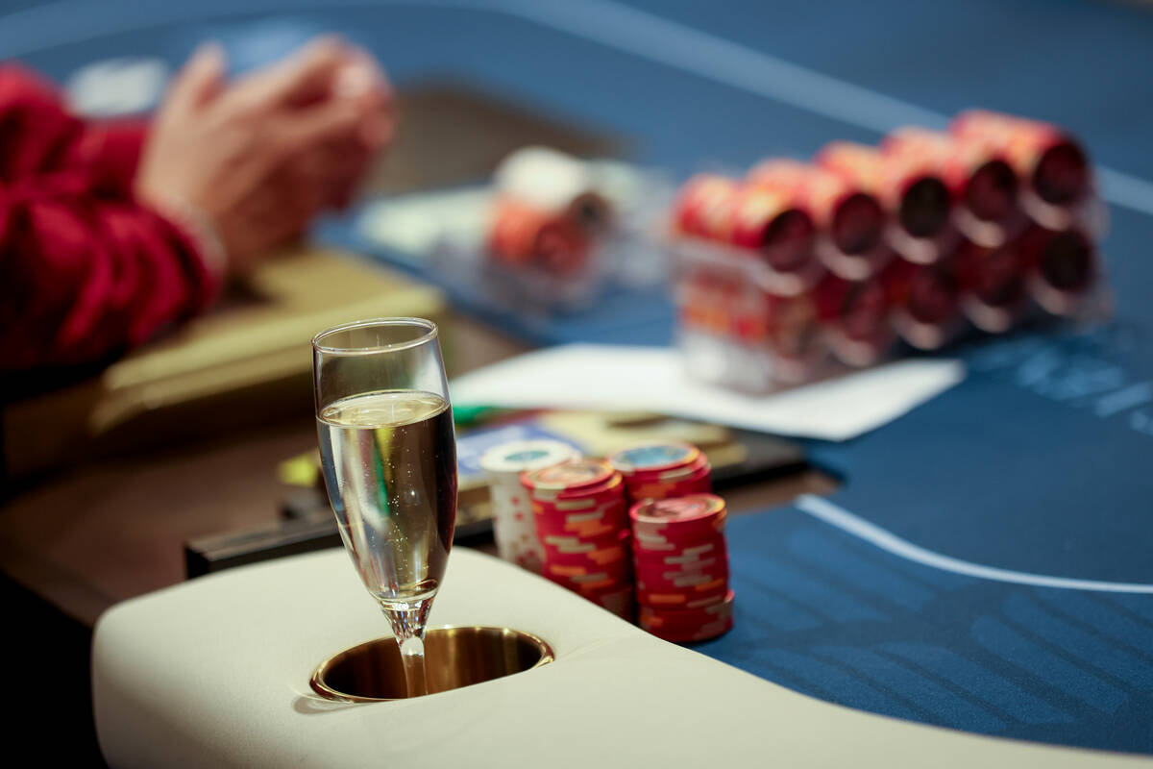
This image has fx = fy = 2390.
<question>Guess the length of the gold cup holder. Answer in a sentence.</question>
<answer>In the real world, the longest dimension of the gold cup holder is about 94 millimetres.</answer>
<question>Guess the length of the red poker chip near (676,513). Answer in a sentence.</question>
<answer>In the real world, the longest dimension of the red poker chip near (676,513) is about 39 millimetres.</answer>
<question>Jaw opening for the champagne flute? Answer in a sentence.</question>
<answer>The span of the champagne flute from edge to edge is 46 millimetres.</answer>
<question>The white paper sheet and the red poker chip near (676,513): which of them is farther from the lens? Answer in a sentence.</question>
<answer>Comparing the white paper sheet with the red poker chip near (676,513), the object at greater depth is the white paper sheet.</answer>
